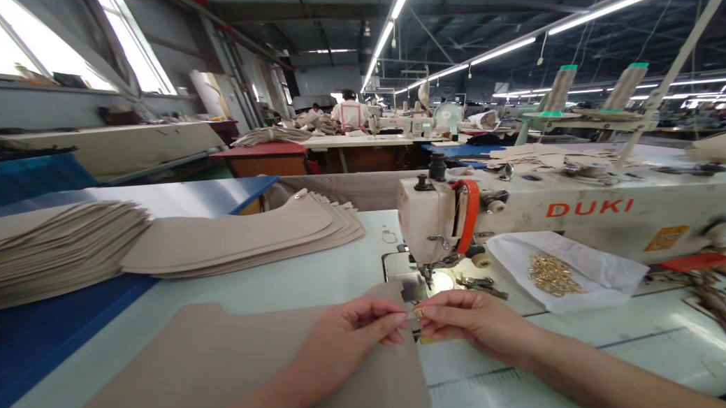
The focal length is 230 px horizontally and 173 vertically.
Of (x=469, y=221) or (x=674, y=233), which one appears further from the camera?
(x=674, y=233)

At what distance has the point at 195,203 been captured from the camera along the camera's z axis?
14.119 feet

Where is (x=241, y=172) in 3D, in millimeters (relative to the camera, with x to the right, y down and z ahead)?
(-836, -302, 1872)

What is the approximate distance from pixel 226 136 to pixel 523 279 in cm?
487.8

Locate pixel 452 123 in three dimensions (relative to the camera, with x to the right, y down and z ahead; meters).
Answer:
(0.988, -1.199, 2.357)

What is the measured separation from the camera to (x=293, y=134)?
2351mm

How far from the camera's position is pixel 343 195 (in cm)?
113.1

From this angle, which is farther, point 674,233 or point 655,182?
point 674,233

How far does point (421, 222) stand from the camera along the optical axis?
216 mm

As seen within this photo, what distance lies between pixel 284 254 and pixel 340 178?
686 millimetres

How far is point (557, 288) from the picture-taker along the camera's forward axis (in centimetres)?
27.4

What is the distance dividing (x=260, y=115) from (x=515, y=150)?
282.58 inches

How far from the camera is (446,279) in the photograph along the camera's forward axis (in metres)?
0.330

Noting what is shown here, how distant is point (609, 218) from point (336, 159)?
7.163 ft

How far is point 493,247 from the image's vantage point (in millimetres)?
386

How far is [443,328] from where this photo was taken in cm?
22.7

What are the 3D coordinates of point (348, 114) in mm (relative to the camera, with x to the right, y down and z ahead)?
(-150, -1458, 2891)

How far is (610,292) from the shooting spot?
24.8 centimetres

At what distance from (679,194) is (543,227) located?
170mm

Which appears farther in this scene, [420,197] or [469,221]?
[420,197]

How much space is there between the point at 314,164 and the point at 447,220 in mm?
1731
